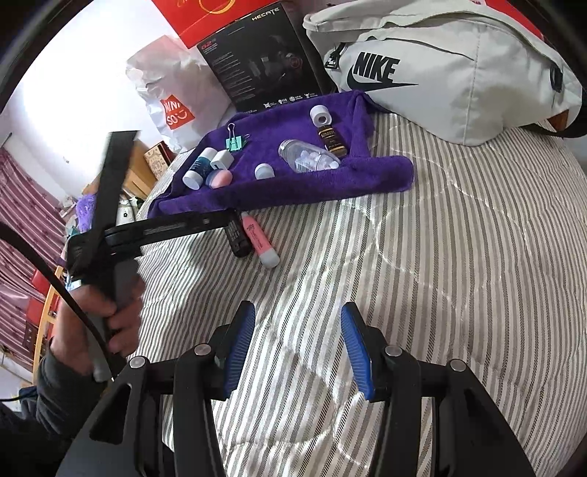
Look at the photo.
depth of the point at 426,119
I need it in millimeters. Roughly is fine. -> 214
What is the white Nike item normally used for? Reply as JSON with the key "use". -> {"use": "carrying belongings"}
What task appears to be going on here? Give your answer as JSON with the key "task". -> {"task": "using handheld grippers to pick up or arrange small items on and around a purple towel"}
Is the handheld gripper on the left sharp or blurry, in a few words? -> Blurry, especially its handle end
